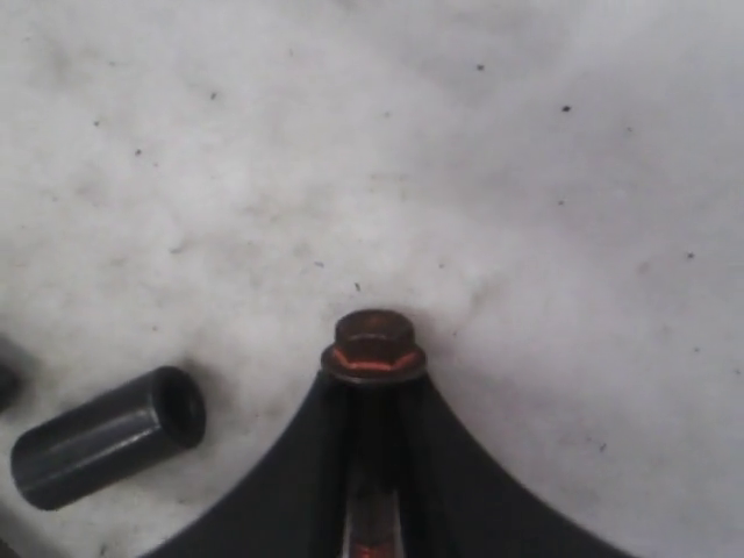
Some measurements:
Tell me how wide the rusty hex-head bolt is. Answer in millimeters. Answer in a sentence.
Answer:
The rusty hex-head bolt has a width of 17 mm.
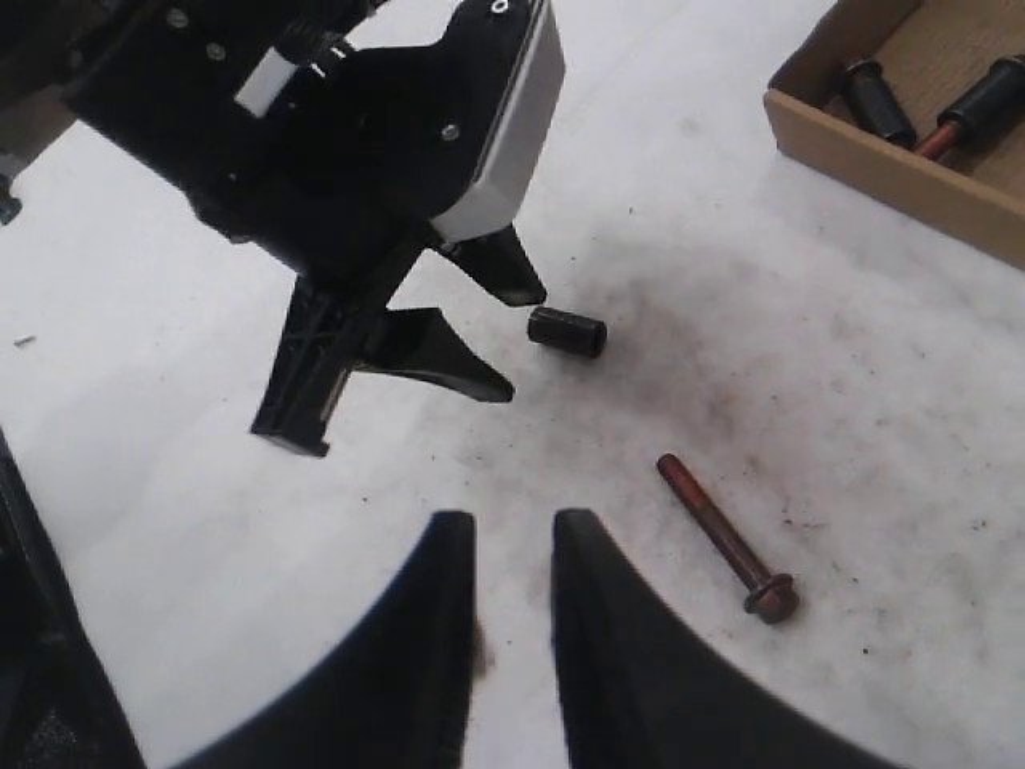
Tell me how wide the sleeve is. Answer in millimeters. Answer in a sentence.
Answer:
The sleeve has a width of 19 mm.
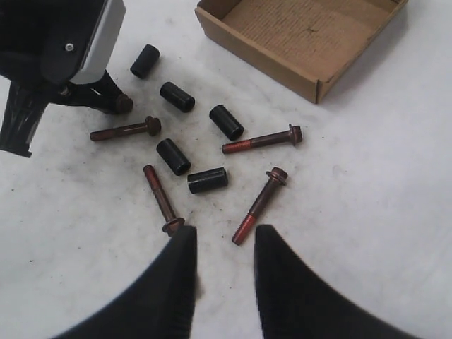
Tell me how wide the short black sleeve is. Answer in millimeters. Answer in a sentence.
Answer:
The short black sleeve has a width of 17 mm.
